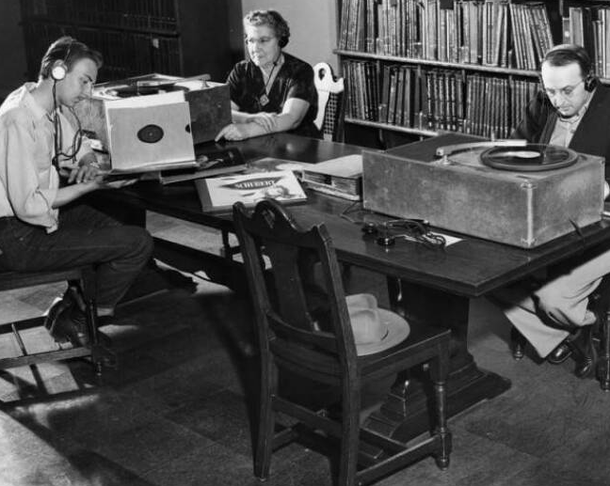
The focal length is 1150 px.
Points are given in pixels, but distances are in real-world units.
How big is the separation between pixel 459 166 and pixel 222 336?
153 cm

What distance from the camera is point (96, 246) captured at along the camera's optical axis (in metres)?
3.86

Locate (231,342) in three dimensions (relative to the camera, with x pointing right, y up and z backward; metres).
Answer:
(-0.27, -0.37, -4.24)

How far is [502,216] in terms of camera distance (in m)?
2.99

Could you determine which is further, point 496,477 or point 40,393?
point 40,393

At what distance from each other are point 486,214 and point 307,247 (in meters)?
0.53

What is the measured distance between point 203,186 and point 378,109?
2261 mm

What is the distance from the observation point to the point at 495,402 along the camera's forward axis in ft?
12.0

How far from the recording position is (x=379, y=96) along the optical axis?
581 cm

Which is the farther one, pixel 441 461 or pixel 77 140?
pixel 77 140

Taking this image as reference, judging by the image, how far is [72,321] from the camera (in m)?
4.24

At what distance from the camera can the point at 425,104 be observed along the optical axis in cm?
560

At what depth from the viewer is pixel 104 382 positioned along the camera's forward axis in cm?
396

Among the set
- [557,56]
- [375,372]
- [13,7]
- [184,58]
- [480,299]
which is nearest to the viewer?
[375,372]

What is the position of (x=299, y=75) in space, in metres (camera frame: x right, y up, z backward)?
(-0.02, 0.70, -4.75)

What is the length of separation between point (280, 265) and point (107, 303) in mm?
1319

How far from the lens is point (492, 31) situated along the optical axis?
203 inches

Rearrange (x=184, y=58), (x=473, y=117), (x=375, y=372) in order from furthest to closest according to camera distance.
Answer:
(x=184, y=58), (x=473, y=117), (x=375, y=372)

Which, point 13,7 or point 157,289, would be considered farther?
point 13,7

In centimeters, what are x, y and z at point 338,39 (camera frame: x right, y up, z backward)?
(17, 105, -586)

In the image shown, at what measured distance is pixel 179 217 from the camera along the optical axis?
11.9 ft

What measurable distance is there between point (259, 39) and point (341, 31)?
1208 mm

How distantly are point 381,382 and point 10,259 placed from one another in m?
1.29
